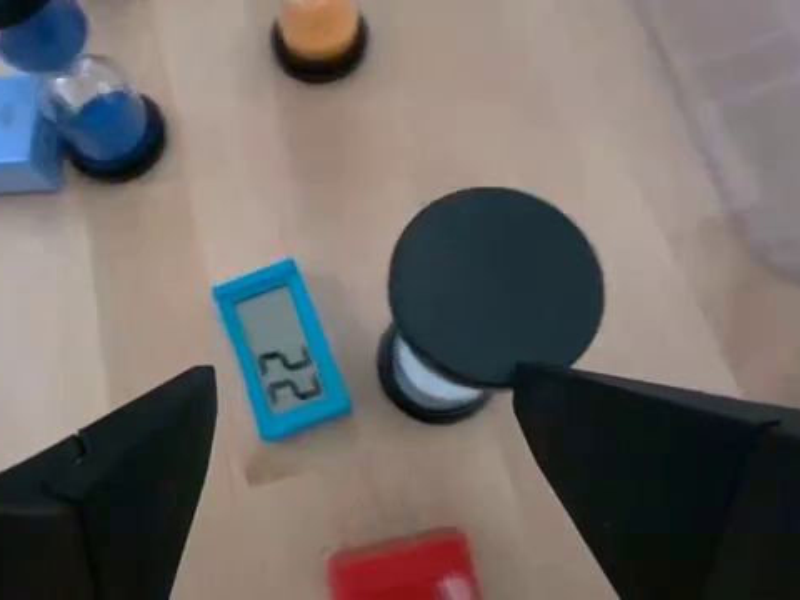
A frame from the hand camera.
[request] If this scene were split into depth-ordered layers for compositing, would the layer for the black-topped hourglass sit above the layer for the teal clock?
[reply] Yes.
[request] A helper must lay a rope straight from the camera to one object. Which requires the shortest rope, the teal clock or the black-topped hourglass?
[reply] The black-topped hourglass.
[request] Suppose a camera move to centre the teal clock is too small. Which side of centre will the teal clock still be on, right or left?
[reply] Left.
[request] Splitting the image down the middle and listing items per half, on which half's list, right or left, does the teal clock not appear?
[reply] Right.
